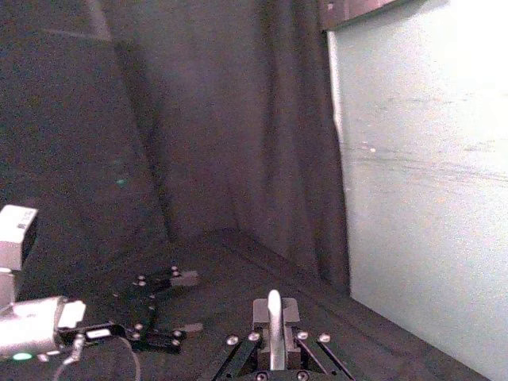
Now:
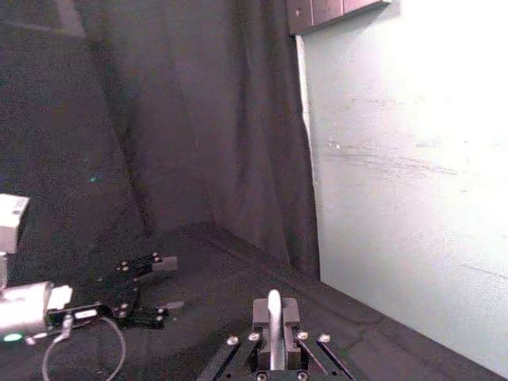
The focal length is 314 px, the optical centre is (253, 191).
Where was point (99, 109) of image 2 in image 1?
[124, 112]
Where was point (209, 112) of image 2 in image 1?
[236, 114]
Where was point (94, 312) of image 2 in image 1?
[107, 332]
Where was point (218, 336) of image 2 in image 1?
hidden
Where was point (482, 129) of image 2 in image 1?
out of view
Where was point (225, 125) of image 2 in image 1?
[252, 127]
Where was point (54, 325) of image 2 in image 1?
[66, 343]
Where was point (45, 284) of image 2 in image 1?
[58, 299]
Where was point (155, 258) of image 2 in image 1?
[174, 272]
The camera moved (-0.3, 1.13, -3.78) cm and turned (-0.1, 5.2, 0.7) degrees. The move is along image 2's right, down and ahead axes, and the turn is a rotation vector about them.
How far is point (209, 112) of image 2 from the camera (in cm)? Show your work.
In image 1: (236, 114)
Lens distortion: small
Without the rotation = (236, 114) rotated by (0.1, -5.2, -0.7) degrees = (206, 113)
Disparity in x = 206 - 209 = -3 px, too small to triangulate
Estimated depth: about 81.1 cm
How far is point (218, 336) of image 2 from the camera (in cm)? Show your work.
In image 1: hidden, so can't triangulate
Estimated depth: about 45.2 cm
